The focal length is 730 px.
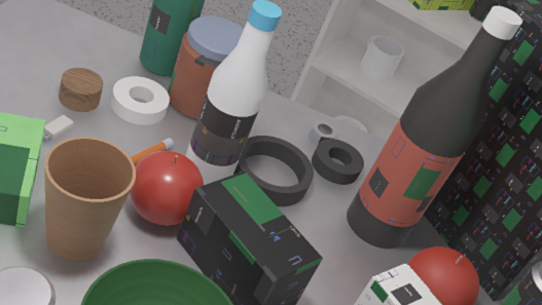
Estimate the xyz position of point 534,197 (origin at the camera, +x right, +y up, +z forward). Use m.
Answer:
(0.275, -0.047, 0.800)

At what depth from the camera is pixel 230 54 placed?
29.79 inches

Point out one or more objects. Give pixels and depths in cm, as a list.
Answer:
- box (6, 169): 70.7 cm
- jar (201, 61): 86.9 cm
- cup (89, 179): 72.4 cm

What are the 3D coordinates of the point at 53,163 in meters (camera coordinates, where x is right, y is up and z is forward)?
(-0.205, -0.011, 0.681)

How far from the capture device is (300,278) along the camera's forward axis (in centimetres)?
71.4

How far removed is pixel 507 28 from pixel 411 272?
25.3 cm

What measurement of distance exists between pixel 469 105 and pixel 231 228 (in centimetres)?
26.5

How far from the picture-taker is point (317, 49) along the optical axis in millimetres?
1926

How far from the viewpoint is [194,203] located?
0.733m

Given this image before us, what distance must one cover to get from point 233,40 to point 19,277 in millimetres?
451

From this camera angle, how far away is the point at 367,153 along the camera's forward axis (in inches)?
39.10

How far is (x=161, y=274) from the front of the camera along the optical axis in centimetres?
70.1

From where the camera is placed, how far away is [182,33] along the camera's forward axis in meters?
0.928

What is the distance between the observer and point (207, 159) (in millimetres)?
816
